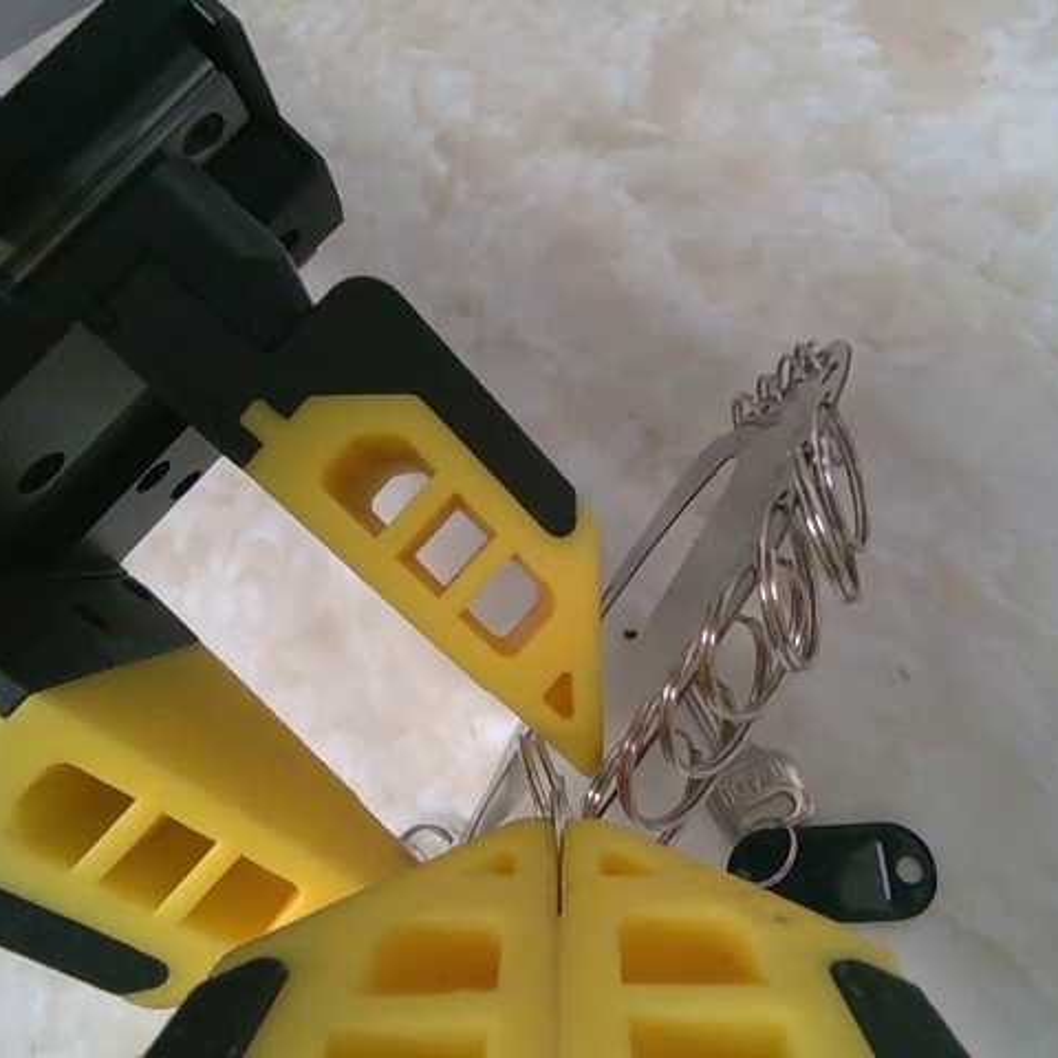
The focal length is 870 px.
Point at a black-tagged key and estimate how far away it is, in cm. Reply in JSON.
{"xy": [858, 871], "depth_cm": 20.5}
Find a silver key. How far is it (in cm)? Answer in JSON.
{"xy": [761, 792], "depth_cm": 22.0}
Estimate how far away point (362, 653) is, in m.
0.265
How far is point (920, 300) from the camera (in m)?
0.278
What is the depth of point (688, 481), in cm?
25.9
